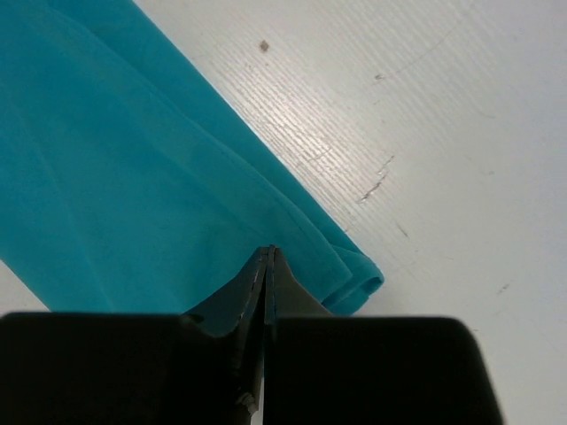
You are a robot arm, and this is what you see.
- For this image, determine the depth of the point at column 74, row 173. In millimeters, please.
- The depth is 218 mm.
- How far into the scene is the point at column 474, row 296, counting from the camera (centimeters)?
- The camera is 22.3 cm from the point at column 474, row 296.
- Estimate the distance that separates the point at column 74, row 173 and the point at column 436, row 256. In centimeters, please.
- About 23.6 cm apart.
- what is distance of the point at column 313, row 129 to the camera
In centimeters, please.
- 21.8 cm or so.
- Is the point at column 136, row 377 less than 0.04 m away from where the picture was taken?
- yes
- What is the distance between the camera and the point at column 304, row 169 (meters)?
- Approximately 0.220 m.
